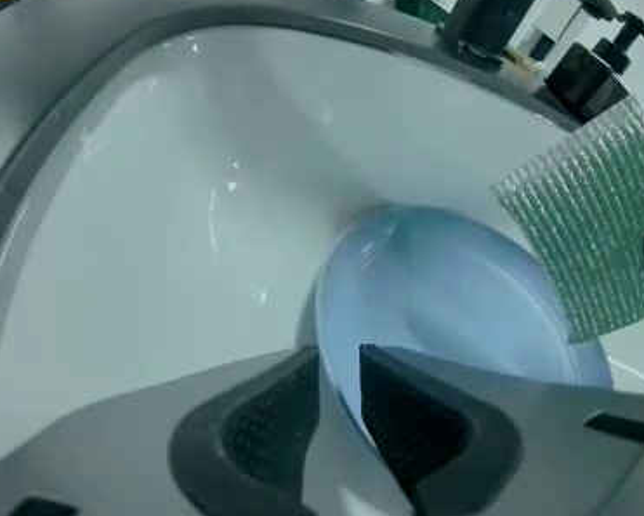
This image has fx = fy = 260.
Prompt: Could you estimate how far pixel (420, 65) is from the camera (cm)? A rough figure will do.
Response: Roughly 14 cm.

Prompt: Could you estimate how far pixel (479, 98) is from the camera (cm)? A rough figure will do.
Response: Roughly 15 cm.

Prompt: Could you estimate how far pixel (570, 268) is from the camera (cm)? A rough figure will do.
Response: Roughly 11 cm.

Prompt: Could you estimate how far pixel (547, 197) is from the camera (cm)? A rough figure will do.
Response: Roughly 11 cm.

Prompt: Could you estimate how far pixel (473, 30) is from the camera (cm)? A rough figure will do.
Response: Roughly 13 cm.

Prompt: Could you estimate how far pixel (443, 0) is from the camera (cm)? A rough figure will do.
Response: Roughly 168 cm.

